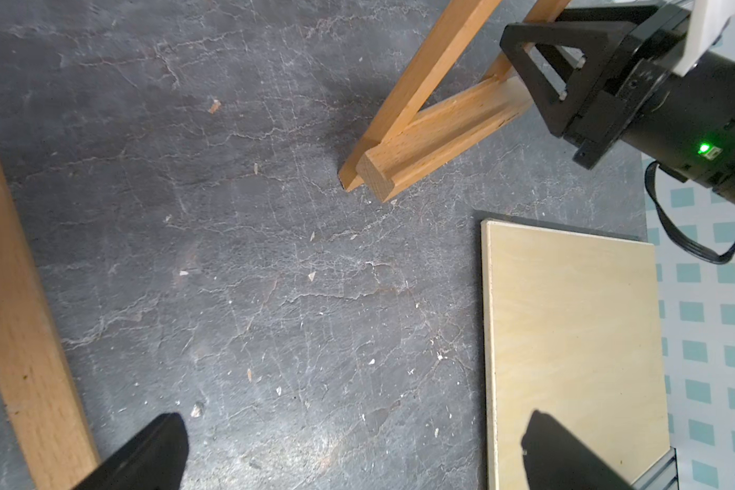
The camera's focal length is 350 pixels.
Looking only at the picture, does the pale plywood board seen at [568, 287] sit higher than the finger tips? Yes.
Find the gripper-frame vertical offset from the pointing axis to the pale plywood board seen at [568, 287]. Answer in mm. Move the gripper 141 mm down.
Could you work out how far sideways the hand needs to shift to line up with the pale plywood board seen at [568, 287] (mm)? Should be 245 mm to the right.
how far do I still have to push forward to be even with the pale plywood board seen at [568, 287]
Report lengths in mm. It's 267 mm.
